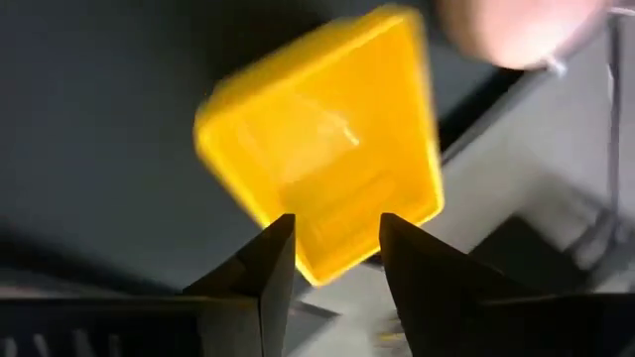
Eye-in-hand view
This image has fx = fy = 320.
the spot at (34, 86) or the yellow basket near (327, 149) farther away:
The yellow basket near (327, 149)
the spot at (63, 27) camera range:
14.2 cm
the spot at (190, 166) depth value:
20.0 cm
which nearer the spot at (127, 50) vs the spot at (168, 122):
The spot at (127, 50)
the spot at (82, 215) z distance from camera:
19.0 cm
the spot at (554, 188) z-depth:
38.0 cm
the yellow basket near (327, 149) to the spot at (127, 50) straight line:
12.3 cm
